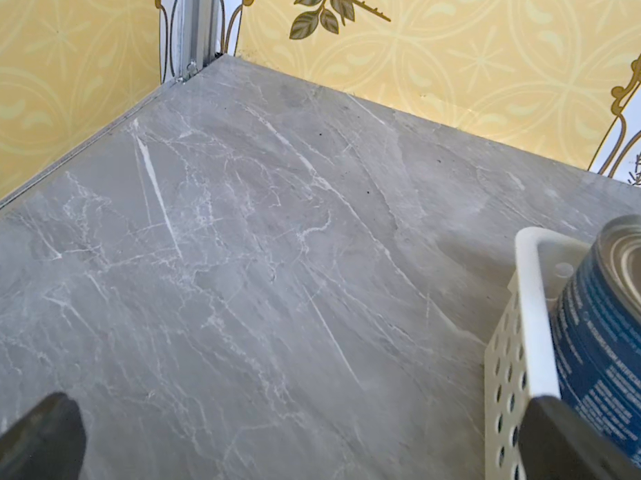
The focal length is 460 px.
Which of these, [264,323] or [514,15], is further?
[514,15]

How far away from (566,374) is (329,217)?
0.190m

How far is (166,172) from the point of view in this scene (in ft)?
1.140

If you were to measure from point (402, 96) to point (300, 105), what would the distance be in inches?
5.20

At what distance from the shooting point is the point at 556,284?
24.4 cm

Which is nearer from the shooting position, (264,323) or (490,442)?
(490,442)

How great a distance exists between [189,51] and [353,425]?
433 mm

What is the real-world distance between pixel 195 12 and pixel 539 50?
1.226 feet

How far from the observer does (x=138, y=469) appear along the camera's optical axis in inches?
8.25

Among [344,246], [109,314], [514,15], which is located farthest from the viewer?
[514,15]

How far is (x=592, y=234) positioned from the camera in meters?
0.413

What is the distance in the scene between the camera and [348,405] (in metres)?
0.252

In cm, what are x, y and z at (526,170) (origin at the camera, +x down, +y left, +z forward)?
(-6.8, -20.3, 46.7)

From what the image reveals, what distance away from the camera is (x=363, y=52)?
19.96 inches

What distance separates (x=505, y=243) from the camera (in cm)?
37.6

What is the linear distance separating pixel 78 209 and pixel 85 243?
0.102ft

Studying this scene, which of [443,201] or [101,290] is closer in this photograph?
[101,290]

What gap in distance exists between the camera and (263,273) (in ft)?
0.985

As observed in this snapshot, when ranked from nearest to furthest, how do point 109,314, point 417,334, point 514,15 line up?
1. point 109,314
2. point 417,334
3. point 514,15

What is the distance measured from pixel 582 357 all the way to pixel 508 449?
0.053 metres

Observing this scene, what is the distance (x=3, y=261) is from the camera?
10.28 inches

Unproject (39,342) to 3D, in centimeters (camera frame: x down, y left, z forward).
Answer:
(4.7, 14.2, 23.6)

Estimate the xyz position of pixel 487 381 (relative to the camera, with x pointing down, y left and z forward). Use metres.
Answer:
(0.068, -0.089, 0.272)
